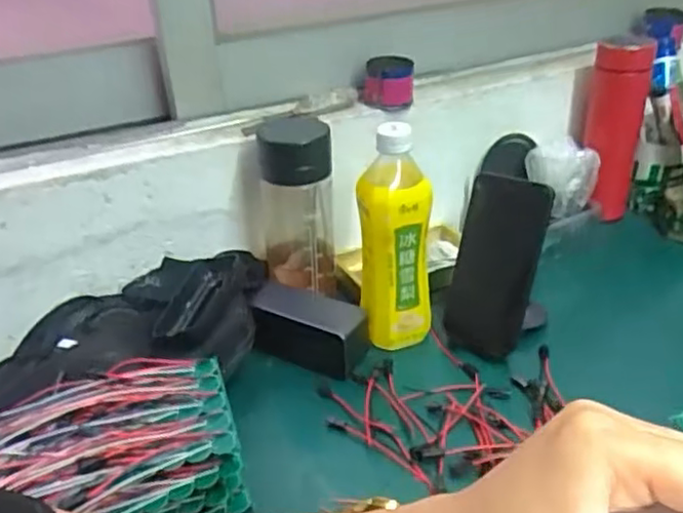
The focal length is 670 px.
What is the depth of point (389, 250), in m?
0.596
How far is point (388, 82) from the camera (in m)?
0.713
